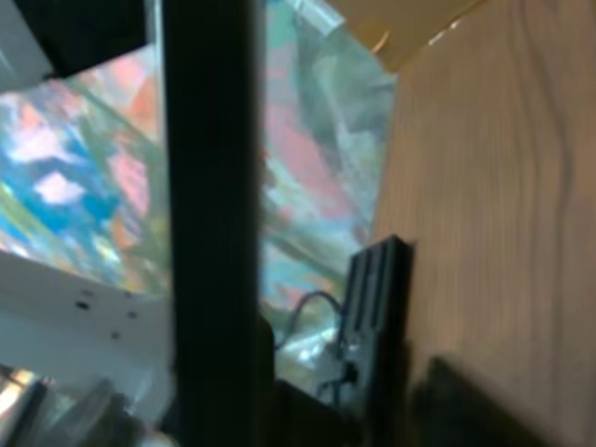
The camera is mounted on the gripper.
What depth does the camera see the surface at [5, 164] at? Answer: around 124.3 cm
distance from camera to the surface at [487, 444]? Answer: around 6.6 cm
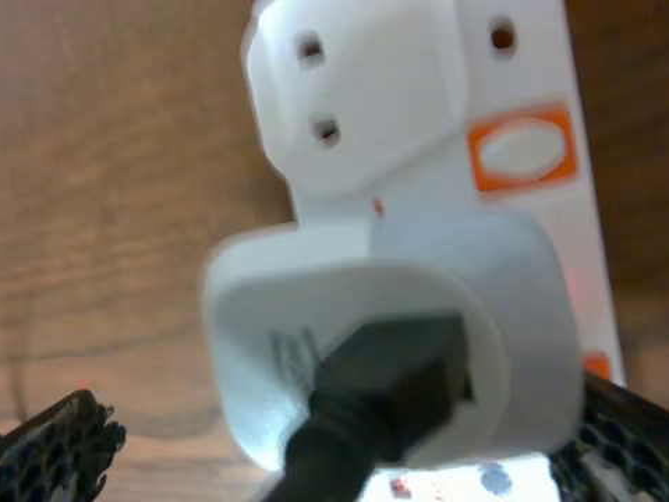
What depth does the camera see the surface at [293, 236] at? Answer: around 8.3 cm
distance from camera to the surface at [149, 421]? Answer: around 17.0 cm
